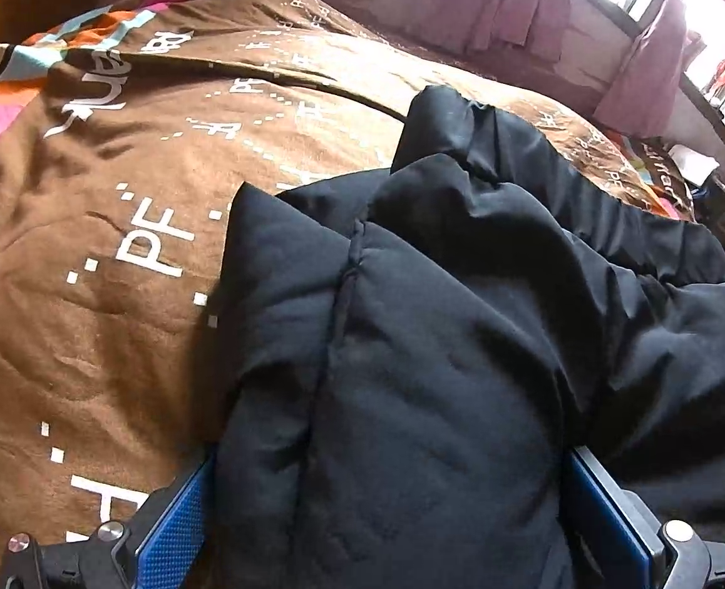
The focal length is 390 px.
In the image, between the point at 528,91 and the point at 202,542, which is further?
the point at 528,91

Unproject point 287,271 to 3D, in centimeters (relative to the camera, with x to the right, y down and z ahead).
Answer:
(-2.0, -0.6, 10.3)

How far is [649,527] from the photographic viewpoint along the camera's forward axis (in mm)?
55

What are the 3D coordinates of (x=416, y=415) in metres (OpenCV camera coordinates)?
(0.012, 0.026, 0.081)

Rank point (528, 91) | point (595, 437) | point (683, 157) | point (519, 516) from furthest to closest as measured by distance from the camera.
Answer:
point (683, 157) > point (528, 91) > point (595, 437) > point (519, 516)

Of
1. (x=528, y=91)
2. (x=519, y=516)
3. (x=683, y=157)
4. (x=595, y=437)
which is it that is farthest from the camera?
(x=683, y=157)

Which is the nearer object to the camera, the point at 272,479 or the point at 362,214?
the point at 272,479

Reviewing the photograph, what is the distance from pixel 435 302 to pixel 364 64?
0.389 meters

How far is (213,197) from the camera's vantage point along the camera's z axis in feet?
0.484

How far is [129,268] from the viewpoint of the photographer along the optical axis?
0.112 m

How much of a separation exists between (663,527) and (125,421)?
0.136 metres

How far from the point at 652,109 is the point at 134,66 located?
61.92 inches

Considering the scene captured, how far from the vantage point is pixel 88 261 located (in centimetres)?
10.8

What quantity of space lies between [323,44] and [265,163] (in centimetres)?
32.2

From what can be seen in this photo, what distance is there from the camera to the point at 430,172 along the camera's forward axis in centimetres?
11.1

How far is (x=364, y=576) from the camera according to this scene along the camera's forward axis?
0.063m

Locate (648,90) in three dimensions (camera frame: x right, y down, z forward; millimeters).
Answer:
(1017, -805, 983)

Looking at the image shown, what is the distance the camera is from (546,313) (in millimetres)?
103

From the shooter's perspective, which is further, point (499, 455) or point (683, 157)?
point (683, 157)

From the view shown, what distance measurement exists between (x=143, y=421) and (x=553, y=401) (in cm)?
11.4

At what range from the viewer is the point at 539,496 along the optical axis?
0.082 meters

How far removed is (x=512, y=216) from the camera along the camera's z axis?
104 mm

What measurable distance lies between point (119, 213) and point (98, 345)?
0.055 meters
